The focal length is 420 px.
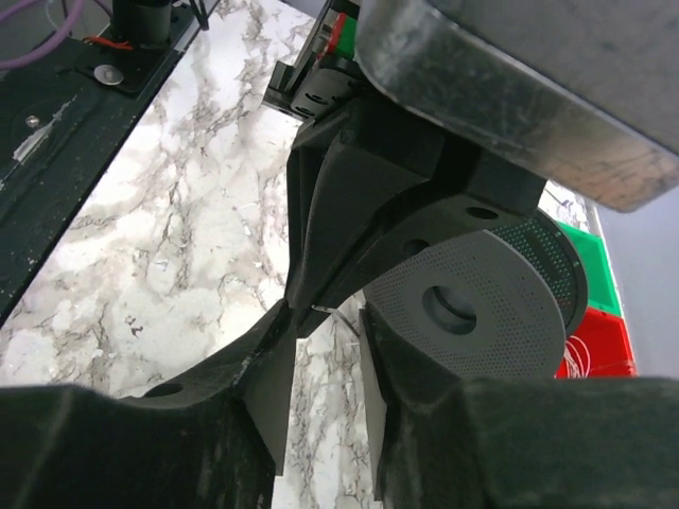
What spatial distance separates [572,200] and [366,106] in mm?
782

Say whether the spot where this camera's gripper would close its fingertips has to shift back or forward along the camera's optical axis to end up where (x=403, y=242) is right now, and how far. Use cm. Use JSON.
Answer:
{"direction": "back", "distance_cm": 2.0}

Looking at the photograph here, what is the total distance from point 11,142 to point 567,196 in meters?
0.80

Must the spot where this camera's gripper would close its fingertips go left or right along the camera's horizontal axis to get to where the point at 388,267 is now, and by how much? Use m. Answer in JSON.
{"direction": "right", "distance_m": 0.022}

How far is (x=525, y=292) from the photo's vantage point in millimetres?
311

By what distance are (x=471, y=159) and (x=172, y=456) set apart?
80 millimetres

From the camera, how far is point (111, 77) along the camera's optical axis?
46.9cm

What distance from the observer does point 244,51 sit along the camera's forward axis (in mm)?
590

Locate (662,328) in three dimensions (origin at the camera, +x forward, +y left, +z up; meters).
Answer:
(0.596, -0.464, -0.103)

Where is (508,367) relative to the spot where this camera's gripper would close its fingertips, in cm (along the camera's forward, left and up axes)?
(21.5, -15.2, -7.7)

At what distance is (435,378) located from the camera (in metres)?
0.08

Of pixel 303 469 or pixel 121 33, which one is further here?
pixel 121 33

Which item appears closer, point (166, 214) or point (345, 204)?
point (345, 204)

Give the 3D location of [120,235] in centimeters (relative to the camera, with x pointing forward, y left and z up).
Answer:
(39.7, 21.4, 2.1)

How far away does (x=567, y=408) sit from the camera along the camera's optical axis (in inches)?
1.27

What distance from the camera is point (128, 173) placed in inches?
16.99

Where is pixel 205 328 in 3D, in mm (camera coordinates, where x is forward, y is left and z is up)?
(388, 129, -66)

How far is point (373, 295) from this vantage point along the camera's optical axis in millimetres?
435

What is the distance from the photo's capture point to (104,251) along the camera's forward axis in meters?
0.39

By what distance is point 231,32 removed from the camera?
59.9cm

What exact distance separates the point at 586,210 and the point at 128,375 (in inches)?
30.20

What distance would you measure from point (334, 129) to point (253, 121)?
464 mm

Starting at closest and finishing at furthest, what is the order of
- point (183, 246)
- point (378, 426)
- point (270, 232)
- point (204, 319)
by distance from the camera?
point (378, 426), point (204, 319), point (183, 246), point (270, 232)

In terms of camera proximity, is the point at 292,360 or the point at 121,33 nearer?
the point at 292,360

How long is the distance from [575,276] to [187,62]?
0.52 metres

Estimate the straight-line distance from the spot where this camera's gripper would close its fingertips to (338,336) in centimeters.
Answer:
29.6

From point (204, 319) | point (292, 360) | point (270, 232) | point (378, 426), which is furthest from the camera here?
point (270, 232)
